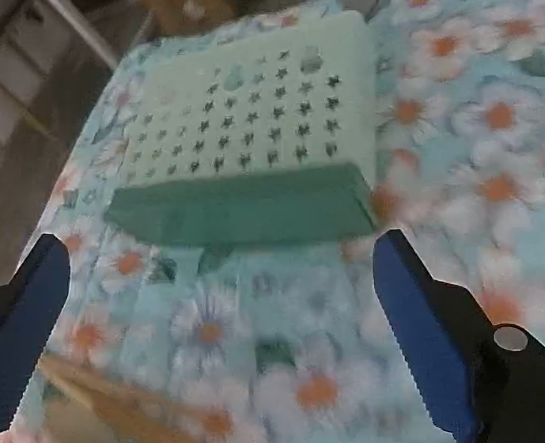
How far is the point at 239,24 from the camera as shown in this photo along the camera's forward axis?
47.2 cm

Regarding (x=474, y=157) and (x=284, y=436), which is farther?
(x=474, y=157)

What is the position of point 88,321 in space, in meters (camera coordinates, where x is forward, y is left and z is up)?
(0.354, 0.139, -0.082)

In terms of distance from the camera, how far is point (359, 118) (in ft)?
0.92

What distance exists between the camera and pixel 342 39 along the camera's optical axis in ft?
0.99

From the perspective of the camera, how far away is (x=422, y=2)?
36.4cm

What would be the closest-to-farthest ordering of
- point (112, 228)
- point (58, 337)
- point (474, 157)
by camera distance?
point (474, 157), point (58, 337), point (112, 228)

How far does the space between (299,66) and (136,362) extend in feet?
0.75

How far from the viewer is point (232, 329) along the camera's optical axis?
0.984 ft

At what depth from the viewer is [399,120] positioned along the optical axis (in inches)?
12.48

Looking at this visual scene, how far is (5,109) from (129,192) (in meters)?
1.59

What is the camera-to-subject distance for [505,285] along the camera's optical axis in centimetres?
23.8

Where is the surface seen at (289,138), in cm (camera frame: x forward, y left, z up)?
(27.9, -1.0, 4.8)

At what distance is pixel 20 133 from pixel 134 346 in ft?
5.21

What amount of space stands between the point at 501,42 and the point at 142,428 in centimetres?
35.9

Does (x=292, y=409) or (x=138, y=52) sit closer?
(x=292, y=409)

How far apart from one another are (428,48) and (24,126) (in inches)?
65.47

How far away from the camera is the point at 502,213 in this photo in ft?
0.83

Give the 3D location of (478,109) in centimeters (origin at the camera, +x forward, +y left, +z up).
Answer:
(29.2, -13.6, 6.7)

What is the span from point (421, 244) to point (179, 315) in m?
0.16

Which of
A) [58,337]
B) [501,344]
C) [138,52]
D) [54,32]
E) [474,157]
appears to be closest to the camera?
[501,344]

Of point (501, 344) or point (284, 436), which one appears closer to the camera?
point (501, 344)

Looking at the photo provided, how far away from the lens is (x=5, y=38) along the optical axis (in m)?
1.18
